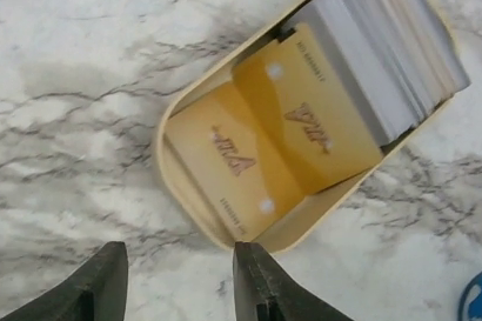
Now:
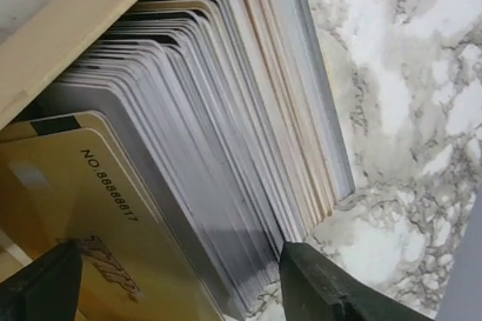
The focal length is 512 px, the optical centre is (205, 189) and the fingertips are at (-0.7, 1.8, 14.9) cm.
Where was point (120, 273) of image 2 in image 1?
[318, 129]
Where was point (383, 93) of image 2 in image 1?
out of view
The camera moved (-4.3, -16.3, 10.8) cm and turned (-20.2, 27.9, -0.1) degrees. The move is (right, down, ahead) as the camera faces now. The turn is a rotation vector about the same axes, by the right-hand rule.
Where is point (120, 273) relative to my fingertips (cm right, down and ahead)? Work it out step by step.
Match in image 1: (318, 129)
Lens distortion: small
Without the rotation = (318, 129) rotated by (20.2, -27.9, 0.1) degrees = (59, -77)
Shift in y = -77 - 273 = -350 px
Pixels from centre = -77 - 189 = -266 px
Depth = (focal length * move down - pixels from centre * move ahead) / shift = (512 * (-16.3) - (-266) * 10.8) / (-350) = (-8345.6 - (-2872.8)) / (-350) = -5472.8 / (-350) = 15.6 cm
Right of the camera = (x - centre x) * depth / focal length = (120 - 205) * 15.6 / 512 = -2.6 cm
Down from the camera = (y - centre y) * depth / focal length = (273 - 189) * 15.6 / 512 = 2.6 cm
Offset = (right, down, depth) - fingertips = (-2.6, 2.6, 15.6) - (-0.7, 1.8, 14.9) = (-1.9, 0.8, 0.7) cm
Between the fingers? maybe
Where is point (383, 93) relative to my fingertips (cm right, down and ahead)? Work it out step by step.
Match in image 1: out of view, so can't triangulate
Depth: about 27.9 cm
Right of the camera = (x - centre x) * depth / focal length = (383 - 205) * 27.9 / 512 = 9.7 cm
Down from the camera = (y - centre y) * depth / focal length = (93 - 189) * 27.9 / 512 = -5.2 cm
Offset = (right, down, depth) - fingertips = (9.7, -5.2, 27.9) - (-0.7, 1.8, 14.9) = (10.4, -7.0, 13.0) cm
Between the fingers? no
